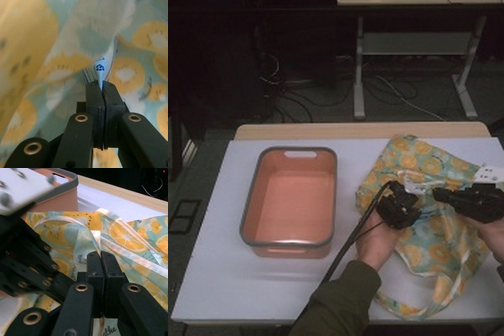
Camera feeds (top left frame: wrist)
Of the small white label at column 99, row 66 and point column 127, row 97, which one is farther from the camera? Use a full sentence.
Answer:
Ranking point column 127, row 97 and the small white label at column 99, row 66 by depth, the farther comes out as point column 127, row 97.
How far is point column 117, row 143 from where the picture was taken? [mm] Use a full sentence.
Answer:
Relative to the camera, point column 117, row 143 sits at a depth of 80 mm.
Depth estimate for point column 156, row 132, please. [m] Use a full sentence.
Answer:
The range from the camera to point column 156, row 132 is 0.062 m.
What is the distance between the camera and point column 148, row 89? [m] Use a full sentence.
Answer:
Point column 148, row 89 lies at roughly 0.161 m from the camera.
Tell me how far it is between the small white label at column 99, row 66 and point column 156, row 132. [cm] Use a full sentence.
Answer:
The distance of the small white label at column 99, row 66 from point column 156, row 132 is about 7.3 cm.
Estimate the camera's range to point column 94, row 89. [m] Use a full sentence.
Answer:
Point column 94, row 89 has a depth from the camera of 0.101 m.
